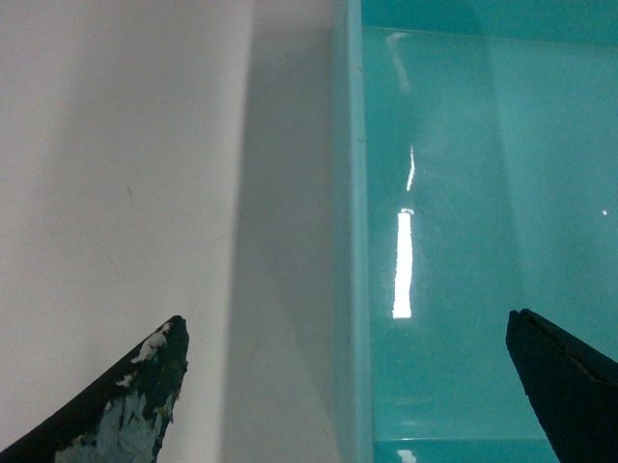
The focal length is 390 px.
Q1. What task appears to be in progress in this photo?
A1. The gripper appears to be positioned with its open fingers around the edge of a smooth object, possibly in order to grasp it.

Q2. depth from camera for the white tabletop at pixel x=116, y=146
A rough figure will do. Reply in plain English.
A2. Roughly 19 centimeters.

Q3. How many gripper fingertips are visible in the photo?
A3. Two fingertips

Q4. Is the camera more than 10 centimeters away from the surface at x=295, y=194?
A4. Yes.

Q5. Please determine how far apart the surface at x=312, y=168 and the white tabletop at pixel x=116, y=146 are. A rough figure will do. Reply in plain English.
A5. Roughly 10 centimeters in a straight line.

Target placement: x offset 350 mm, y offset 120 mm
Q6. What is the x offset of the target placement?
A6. The x offset of the target placement is 350 mm.

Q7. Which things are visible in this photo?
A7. The photo shows a glossy teal object with a raised rim, a pale surface, and two dark gripper fingertips, one of which has worn patches.

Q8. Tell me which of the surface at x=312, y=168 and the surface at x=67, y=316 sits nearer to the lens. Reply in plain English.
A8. The surface at x=67, y=316 is the nearer one.

